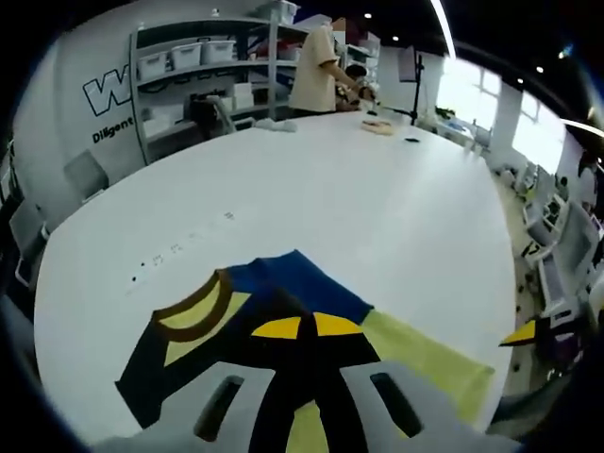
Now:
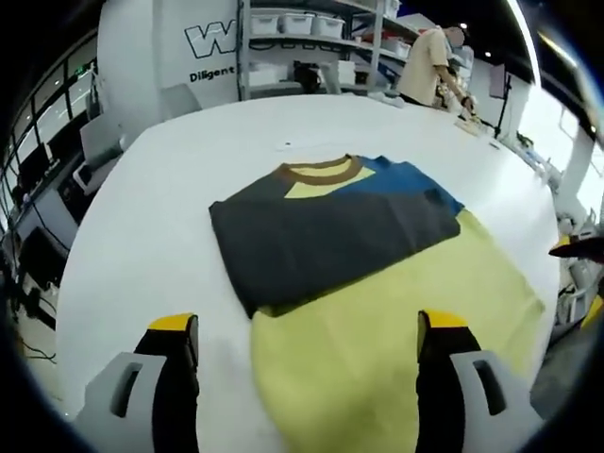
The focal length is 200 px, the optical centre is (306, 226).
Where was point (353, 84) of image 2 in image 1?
[252, 106]
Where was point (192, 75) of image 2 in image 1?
[94, 136]
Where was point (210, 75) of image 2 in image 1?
[112, 131]
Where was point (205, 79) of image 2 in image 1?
[107, 137]
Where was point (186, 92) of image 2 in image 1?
[90, 160]
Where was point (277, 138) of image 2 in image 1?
[128, 267]
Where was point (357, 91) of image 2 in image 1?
[257, 112]
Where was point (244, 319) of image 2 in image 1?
out of view
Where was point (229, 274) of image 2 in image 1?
out of view
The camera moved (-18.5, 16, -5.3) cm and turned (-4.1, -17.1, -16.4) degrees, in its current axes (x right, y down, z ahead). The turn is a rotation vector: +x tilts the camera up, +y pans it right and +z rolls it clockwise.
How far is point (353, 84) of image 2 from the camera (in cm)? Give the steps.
In image 1: (252, 106)
Lens distortion: too large to triangulate
Depth ≈ 190.2 cm
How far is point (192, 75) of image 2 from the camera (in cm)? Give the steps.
In image 1: (94, 136)
Lens distortion: too large to triangulate
Depth ≈ 151.3 cm
